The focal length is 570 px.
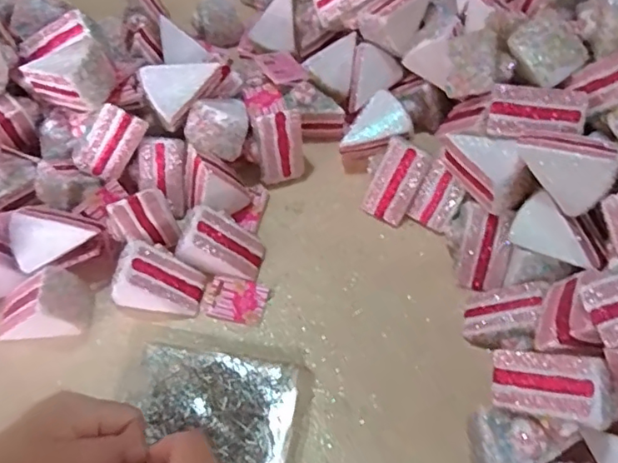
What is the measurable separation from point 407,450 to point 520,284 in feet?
0.669

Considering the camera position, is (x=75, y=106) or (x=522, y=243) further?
(x=75, y=106)

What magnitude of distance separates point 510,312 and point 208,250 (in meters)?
0.315

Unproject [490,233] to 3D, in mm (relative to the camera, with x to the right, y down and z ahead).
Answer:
(194, 2, 612)

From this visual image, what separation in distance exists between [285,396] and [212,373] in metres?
0.077

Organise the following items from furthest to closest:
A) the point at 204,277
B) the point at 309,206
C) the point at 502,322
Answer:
the point at 309,206, the point at 204,277, the point at 502,322

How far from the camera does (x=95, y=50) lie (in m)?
0.643

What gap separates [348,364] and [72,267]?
314 millimetres

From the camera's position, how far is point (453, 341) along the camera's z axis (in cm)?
60.0

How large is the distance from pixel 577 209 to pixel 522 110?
0.116 m

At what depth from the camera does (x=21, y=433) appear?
31.2 centimetres

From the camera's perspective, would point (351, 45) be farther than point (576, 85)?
Yes

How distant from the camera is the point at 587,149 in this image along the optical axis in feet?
1.711

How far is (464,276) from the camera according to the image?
0.630 metres

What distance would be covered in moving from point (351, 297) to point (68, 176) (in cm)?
35.0

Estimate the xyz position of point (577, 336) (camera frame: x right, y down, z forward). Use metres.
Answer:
(0.211, 0.082, 0.451)

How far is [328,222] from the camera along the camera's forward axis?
689mm

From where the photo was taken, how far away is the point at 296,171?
701mm

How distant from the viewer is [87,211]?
2.156 ft

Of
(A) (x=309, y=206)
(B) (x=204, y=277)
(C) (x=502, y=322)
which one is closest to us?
(C) (x=502, y=322)

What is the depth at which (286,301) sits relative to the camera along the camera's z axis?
0.630 m

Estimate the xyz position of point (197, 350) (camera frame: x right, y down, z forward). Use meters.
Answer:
(-0.116, 0.125, 0.592)

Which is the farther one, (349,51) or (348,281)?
(349,51)
